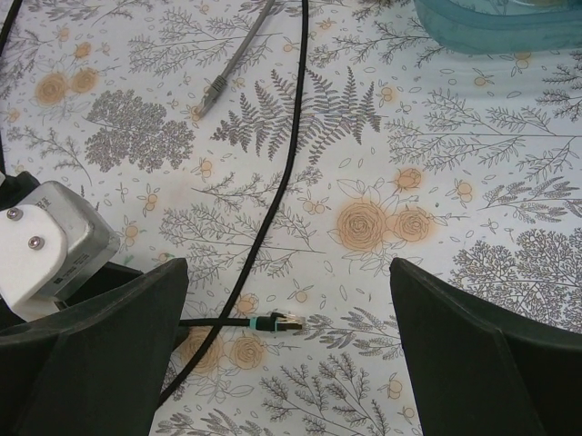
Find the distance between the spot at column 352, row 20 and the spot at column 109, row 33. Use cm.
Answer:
Best guess: 26.4 centimetres.
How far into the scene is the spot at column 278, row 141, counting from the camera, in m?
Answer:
Depth: 0.327 metres.
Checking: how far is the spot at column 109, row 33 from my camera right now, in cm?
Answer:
38.9 centimetres.
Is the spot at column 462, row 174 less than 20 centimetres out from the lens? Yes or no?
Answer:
no
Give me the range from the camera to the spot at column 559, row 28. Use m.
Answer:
About 0.256 metres from the camera.
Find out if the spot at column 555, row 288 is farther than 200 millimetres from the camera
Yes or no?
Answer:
yes
